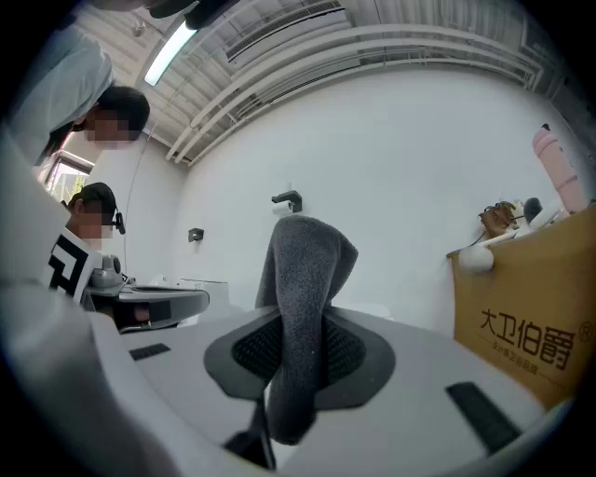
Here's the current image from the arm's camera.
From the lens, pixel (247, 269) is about 36.2 inches away.
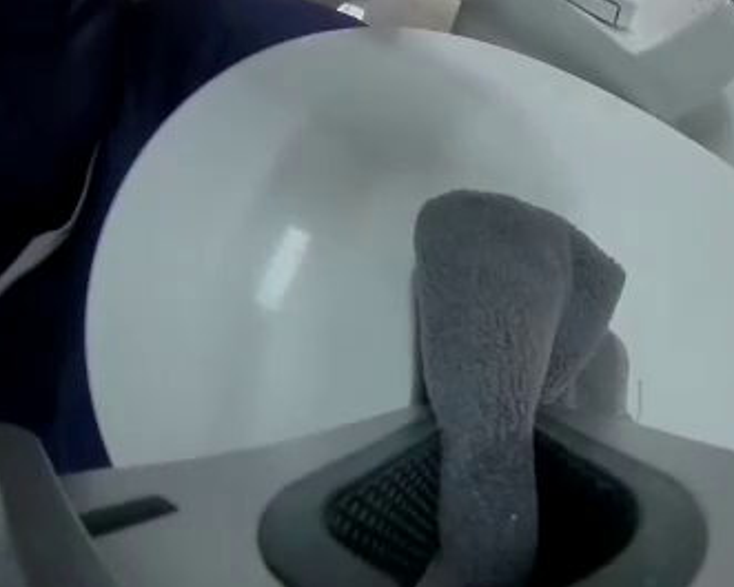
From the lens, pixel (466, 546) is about 3.2 inches away.
